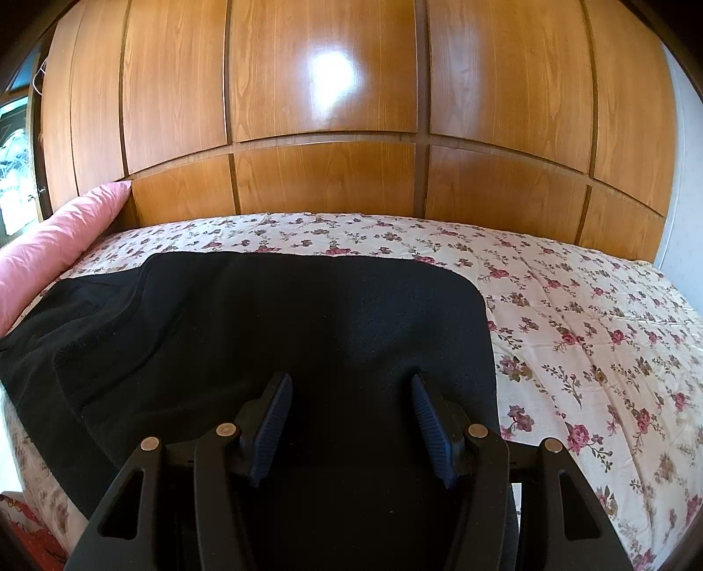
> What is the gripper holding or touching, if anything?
Nothing clearly held; black fabric is in front
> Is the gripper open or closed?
The gripper is open.
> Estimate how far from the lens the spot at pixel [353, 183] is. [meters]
Somewhere near 0.471 metres.
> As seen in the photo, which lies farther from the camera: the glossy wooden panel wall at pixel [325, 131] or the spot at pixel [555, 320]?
That would be the glossy wooden panel wall at pixel [325, 131].
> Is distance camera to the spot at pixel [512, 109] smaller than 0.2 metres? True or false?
false
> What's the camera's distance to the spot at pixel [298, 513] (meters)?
0.068 metres from the camera.
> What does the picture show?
An open black gripper faces a piece of black fabric on a floral-patterned sheet, with a pink pillow to the left and a glossy wood-paneled surface behind.
